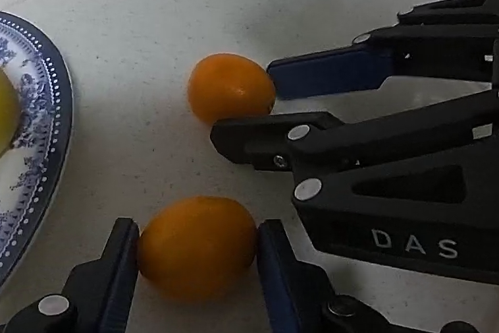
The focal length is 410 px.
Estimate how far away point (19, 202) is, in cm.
13.0
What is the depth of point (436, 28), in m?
0.124
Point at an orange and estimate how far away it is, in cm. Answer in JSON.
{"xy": [200, 243], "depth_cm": 10.5}
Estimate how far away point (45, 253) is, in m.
0.131
